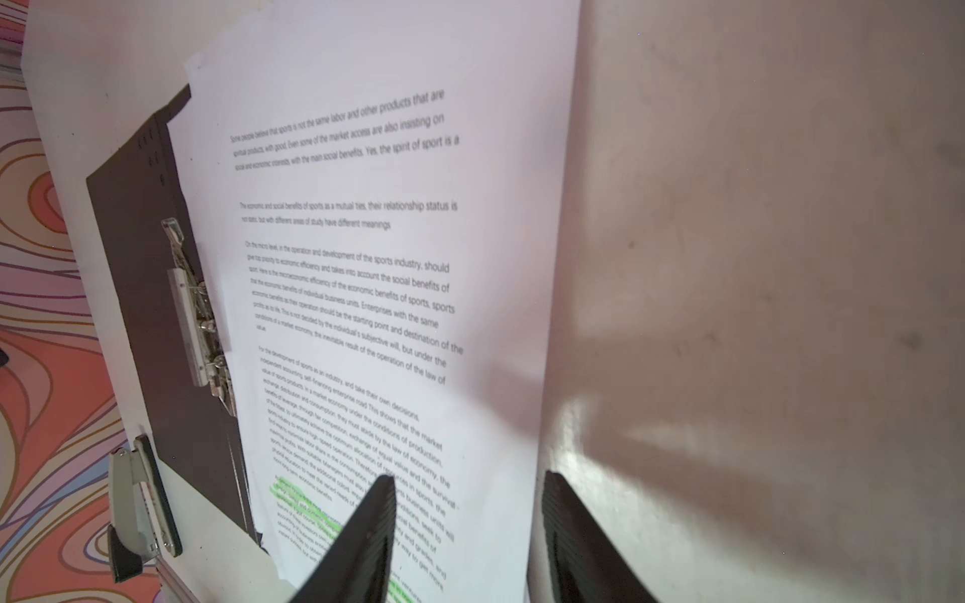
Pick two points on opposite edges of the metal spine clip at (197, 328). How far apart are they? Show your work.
True size ~ 12.9 cm
Opposite edges: (168, 218), (216, 396)
Size in pixels = sqrt((216 - 168)**2 + (396 - 218)**2) = 184 px
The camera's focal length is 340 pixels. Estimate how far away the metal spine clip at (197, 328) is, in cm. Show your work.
Depth = focal length * true size / size in pixels = 340 * 12.9 / 184 = 23.8 cm
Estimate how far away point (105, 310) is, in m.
0.446
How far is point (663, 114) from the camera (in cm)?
7.7
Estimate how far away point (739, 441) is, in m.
0.081
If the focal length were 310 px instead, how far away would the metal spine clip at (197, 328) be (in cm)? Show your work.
Depth = focal length * true size / size in pixels = 310 * 12.9 / 184 = 21.7 cm
